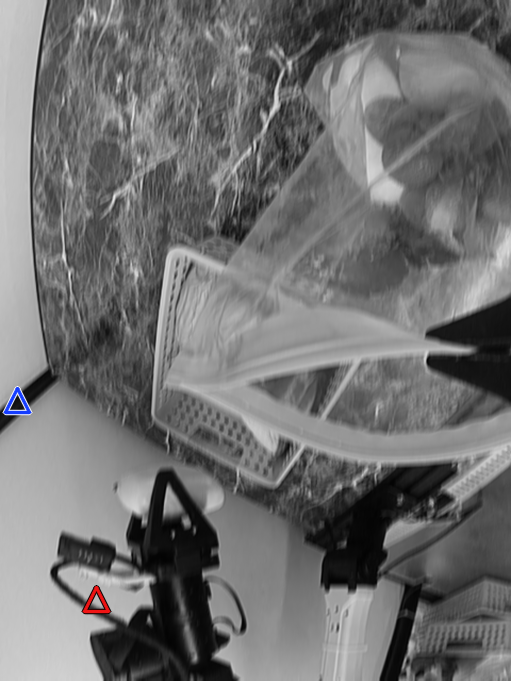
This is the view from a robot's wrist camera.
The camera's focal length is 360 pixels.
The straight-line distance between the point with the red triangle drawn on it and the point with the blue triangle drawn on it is 48.6 cm.
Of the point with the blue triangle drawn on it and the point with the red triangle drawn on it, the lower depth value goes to the point with the red triangle drawn on it.
